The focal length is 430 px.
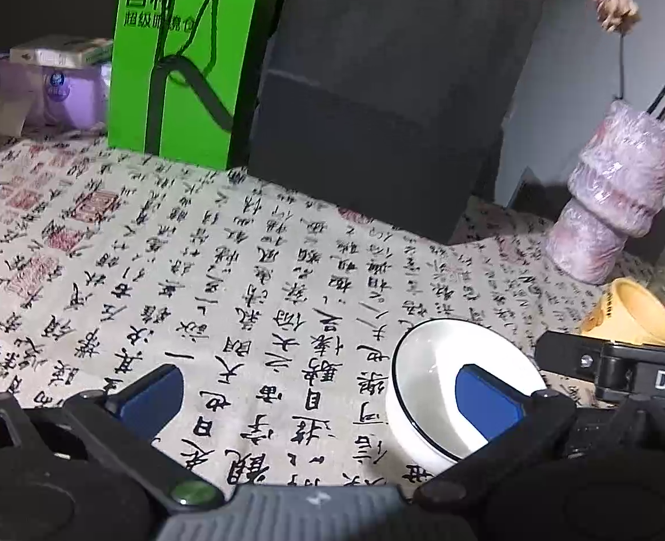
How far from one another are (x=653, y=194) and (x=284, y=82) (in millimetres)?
469

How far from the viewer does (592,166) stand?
0.46 m

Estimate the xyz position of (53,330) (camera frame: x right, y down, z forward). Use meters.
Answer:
(-0.204, 0.045, 0.264)

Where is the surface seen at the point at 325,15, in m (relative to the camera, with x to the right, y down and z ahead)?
(-0.005, -0.262, 0.385)

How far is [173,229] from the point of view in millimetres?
391

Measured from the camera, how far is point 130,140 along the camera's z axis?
1.585 feet

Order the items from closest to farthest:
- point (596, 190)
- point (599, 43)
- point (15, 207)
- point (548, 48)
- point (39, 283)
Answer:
point (39, 283)
point (15, 207)
point (596, 190)
point (599, 43)
point (548, 48)

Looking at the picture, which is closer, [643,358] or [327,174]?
[643,358]

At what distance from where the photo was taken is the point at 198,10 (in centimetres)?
38.8

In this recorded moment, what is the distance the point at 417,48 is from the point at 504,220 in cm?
30.7

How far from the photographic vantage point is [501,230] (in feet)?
1.85

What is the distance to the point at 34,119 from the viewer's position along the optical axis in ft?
1.56

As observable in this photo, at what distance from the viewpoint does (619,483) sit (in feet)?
0.17

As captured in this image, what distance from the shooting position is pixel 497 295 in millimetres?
439

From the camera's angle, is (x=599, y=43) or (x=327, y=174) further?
(x=599, y=43)

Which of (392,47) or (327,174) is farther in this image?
(327,174)

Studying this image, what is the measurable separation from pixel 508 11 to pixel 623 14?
7.73 inches

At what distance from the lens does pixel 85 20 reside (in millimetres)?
2107

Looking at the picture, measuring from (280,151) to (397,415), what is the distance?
1.117 feet

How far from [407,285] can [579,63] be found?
4.279 feet

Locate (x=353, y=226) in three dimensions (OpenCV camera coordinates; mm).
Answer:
(23, -49, 471)

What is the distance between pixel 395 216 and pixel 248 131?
207 mm

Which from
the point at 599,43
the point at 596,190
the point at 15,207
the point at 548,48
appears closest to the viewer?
the point at 15,207
